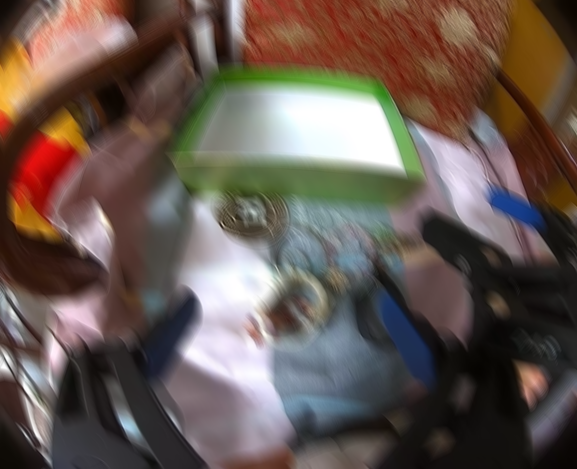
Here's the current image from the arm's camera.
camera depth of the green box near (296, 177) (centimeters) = 22.4
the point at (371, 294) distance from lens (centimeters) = 21.6
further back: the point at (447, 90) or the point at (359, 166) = point at (447, 90)
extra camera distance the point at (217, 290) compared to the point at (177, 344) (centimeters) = 13.2
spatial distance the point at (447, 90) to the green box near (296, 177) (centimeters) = 30.4
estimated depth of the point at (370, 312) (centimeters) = 20.7
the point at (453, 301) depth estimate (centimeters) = 20.4
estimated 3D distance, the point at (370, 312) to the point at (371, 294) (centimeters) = 1.9
